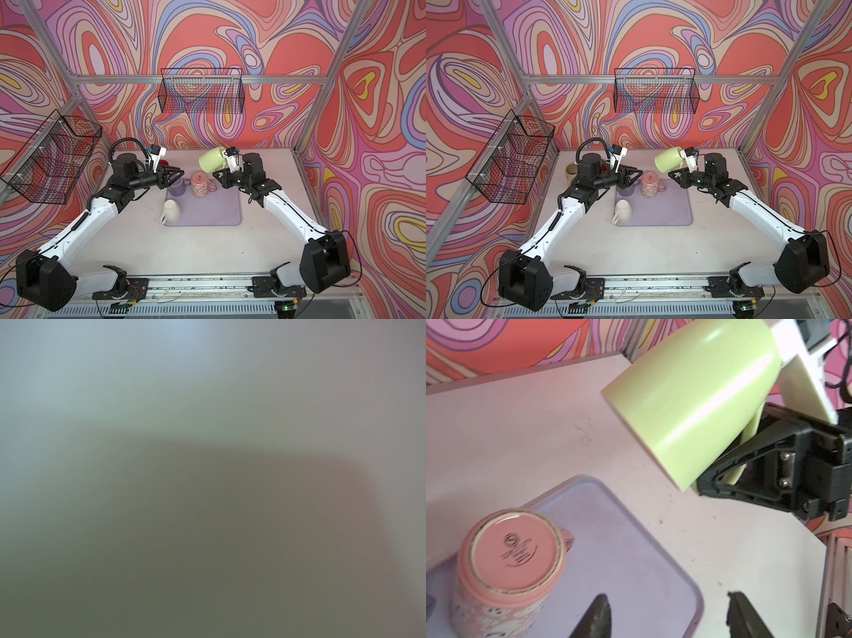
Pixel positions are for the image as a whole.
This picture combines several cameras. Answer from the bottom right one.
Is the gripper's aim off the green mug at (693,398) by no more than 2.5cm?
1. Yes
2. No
2
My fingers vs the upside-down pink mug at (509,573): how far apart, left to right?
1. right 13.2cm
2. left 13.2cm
2
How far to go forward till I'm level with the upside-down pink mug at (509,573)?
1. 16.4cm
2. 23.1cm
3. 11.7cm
3
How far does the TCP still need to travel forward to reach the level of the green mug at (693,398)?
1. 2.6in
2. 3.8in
2
